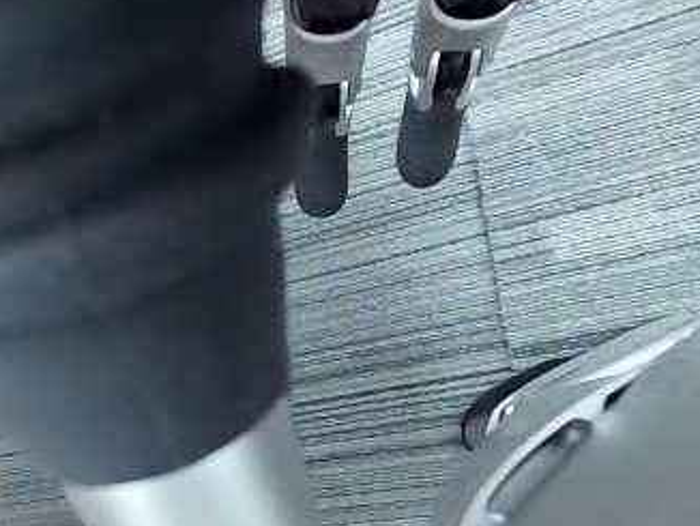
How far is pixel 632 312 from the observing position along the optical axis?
0.571 metres

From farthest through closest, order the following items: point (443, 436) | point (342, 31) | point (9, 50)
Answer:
1. point (443, 436)
2. point (342, 31)
3. point (9, 50)

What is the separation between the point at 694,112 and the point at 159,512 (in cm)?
60.7

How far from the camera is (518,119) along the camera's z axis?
60.9 centimetres

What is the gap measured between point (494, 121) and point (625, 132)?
3.83 inches

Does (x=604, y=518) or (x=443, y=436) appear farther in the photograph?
(x=443, y=436)

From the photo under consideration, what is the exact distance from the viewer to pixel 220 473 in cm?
5.8

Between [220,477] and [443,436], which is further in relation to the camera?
[443,436]

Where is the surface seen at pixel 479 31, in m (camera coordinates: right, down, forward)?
(0.027, -0.051, 0.168)

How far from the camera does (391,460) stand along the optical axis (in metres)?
0.586

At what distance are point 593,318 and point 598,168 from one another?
119 mm

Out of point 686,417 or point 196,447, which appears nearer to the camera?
point 196,447

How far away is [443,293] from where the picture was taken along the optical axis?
1.971ft

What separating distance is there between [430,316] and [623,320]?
0.146 m

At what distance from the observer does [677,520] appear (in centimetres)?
10.1

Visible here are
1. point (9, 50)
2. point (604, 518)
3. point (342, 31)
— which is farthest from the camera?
point (342, 31)

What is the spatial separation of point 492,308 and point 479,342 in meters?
0.031

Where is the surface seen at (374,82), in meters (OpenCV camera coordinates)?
(0.017, -0.158, 0.640)

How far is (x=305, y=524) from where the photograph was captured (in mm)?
81

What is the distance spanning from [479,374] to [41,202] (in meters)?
0.565

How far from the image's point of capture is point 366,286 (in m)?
0.614

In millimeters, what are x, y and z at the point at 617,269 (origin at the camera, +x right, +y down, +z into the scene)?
(206, 10, 576)

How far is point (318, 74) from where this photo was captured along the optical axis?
0.160 metres
